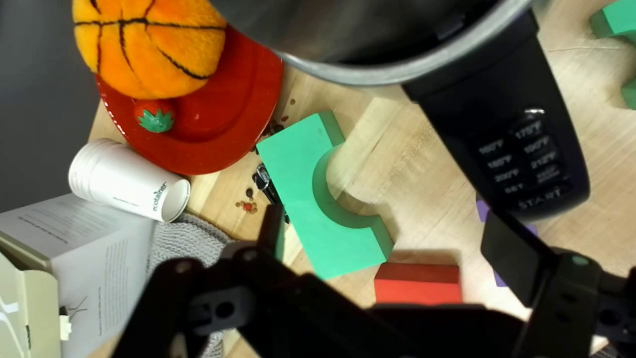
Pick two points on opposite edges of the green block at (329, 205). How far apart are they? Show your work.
Physical size ≈ 15.2 cm
Edge pixels: (292, 125), (359, 269)
Size in pixels = √((359 − 292)² + (269 − 125)²) = 159 px
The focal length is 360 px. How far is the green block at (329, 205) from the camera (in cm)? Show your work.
Depth = focal length × physical size / size in pixels = 360 × 15.2 / 159 = 34.4 cm
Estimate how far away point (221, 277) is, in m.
0.109
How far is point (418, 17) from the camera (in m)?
0.108
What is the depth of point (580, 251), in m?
0.309
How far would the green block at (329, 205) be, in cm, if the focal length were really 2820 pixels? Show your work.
Depth = focal length × physical size / size in pixels = 2820 × 15.2 / 159 = 269.6 cm
